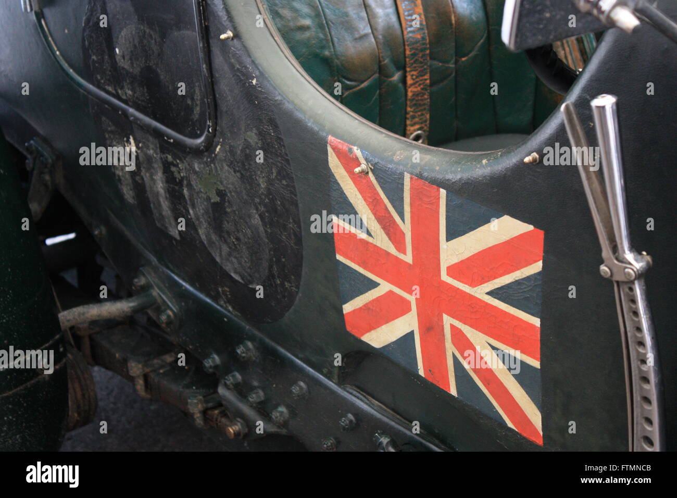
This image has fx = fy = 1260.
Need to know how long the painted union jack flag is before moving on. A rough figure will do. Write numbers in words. Forty-one centimetres
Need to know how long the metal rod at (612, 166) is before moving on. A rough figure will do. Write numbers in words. Fifteen centimetres
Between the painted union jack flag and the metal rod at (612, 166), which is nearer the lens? The metal rod
